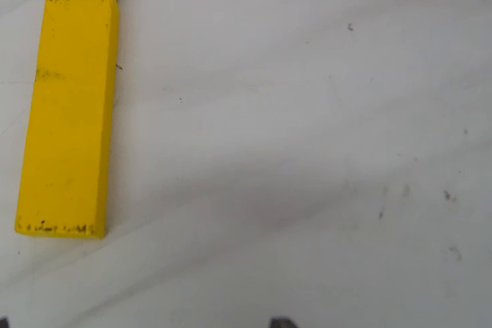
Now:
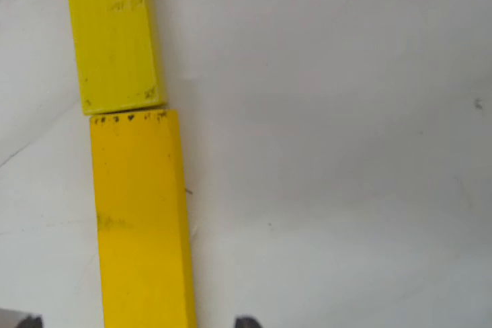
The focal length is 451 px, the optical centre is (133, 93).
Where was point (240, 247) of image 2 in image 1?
[153, 114]
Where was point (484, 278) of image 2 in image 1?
[345, 154]
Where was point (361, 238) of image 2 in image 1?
[253, 115]
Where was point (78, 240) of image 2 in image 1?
[14, 97]
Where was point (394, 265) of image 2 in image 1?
[276, 139]
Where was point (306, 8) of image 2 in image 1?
out of view
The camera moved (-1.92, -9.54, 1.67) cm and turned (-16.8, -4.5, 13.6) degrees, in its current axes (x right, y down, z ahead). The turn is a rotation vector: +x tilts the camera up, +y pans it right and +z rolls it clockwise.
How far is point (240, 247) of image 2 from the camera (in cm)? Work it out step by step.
In image 1: (153, 114)
Lens distortion: small, but non-square pixels can throw off triangulation
Depth ≈ 15.2 cm
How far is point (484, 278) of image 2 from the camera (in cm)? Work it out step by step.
In image 1: (345, 154)
Lens distortion: small, but non-square pixels can throw off triangulation
Depth ≈ 13.2 cm
